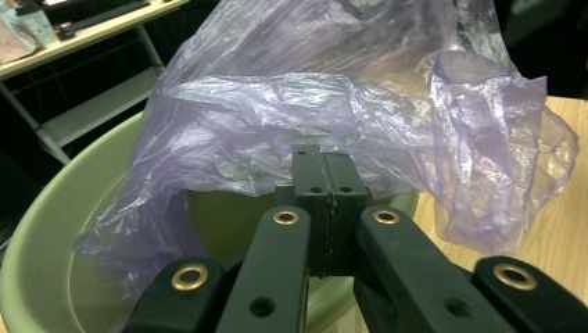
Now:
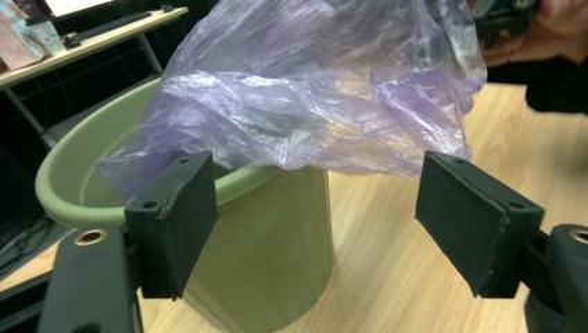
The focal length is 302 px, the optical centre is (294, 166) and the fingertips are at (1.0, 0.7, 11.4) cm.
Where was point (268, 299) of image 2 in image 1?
out of view
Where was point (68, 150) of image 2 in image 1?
[51, 210]
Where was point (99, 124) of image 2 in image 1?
[92, 166]
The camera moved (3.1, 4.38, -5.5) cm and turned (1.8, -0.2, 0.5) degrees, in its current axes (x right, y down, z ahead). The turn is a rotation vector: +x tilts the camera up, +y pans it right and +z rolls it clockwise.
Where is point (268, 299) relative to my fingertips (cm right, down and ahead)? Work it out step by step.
Same point in image 1: out of view, so can't triangulate
Estimated depth ≈ 24.1 cm
Right of the camera = (x - centre x) * depth / focal length = (268 - 294) * 24.1 / 302 = -2.1 cm
Down from the camera = (y - centre y) * depth / focal length = (299 - 166) * 24.1 / 302 = 10.6 cm
From the fingertips = (right, down, depth) - fingertips = (-2.1, 10.6, 24.1) - (1.0, 0.7, 11.4) = (-3.1, 9.9, 12.7) cm
Would the fingertips close on that exact spot? no
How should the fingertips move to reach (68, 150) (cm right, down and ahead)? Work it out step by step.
Same point in image 1: (51, 210)
Lens distortion: small
Corrected for the turn = (51, 210) rotated by (-1.8, 0.2, -0.5) degrees = (52, 222)
Shift in y = 222 - 150 = 72 px
Pixels from centre = 222 - 166 = 56 px
Depth = (focal length * move down - pixels from centre * move ahead) / shift = (302 * 4.38 - 56 * (-5.5)) / 72 = (1322.76 - (-308)) / 72 = 1630.76 / 72 = 22.6 cm
Right of the camera ≈ -17.1 cm
Down from the camera ≈ -1.2 cm
From the fingertips = (right, down, depth) - fingertips = (-17.1, -1.2, 22.6) - (1.0, 0.7, 11.4) = (-18.1, -1.9, 11.2) cm
Would the fingertips close on that exact spot? no
